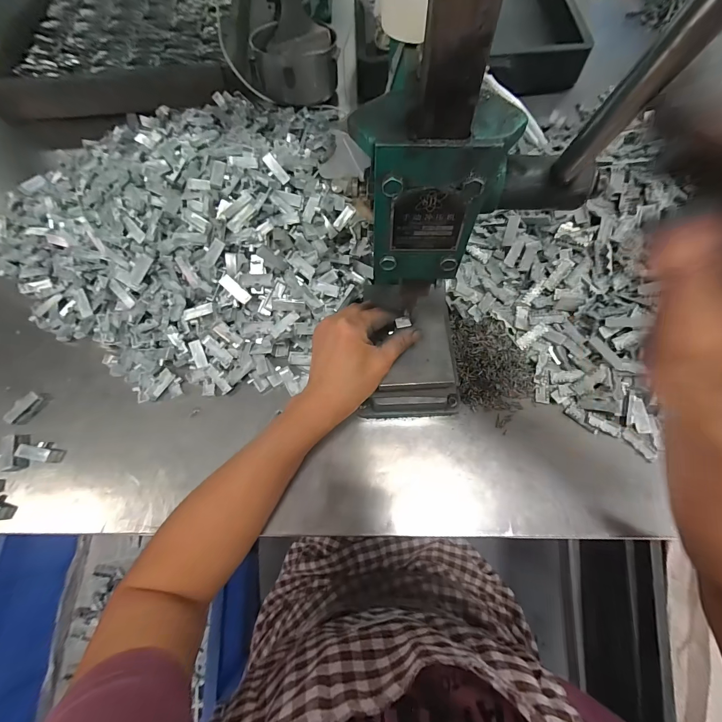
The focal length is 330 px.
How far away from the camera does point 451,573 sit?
43.4 centimetres

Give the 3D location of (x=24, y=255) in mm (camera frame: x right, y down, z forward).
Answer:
(-447, -140, 435)

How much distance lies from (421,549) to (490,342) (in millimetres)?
291

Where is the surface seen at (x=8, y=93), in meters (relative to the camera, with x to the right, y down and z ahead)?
(-0.577, -0.438, 0.536)

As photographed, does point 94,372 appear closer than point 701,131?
No

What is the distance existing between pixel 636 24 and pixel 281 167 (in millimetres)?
747

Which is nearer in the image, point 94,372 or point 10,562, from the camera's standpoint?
point 94,372

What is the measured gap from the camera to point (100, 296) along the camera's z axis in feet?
1.291

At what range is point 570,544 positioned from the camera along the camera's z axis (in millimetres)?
645

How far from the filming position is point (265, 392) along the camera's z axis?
368mm

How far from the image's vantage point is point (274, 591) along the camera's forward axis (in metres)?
0.436

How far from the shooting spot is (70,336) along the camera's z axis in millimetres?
392

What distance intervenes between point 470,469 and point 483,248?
0.906 ft

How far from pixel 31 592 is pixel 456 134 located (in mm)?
807

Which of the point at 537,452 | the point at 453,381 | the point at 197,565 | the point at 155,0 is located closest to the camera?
the point at 197,565

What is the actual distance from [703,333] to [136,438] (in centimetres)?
45.2

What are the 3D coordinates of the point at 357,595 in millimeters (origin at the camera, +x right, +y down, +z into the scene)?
(-4, 269, 376)

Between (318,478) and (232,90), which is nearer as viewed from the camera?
(318,478)

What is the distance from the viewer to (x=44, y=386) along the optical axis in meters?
0.372

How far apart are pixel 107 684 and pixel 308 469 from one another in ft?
0.611

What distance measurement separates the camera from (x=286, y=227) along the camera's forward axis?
15.33 inches

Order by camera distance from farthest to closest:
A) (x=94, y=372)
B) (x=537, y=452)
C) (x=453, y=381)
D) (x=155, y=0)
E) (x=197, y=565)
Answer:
1. (x=155, y=0)
2. (x=94, y=372)
3. (x=537, y=452)
4. (x=453, y=381)
5. (x=197, y=565)

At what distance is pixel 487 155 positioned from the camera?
0.470 feet
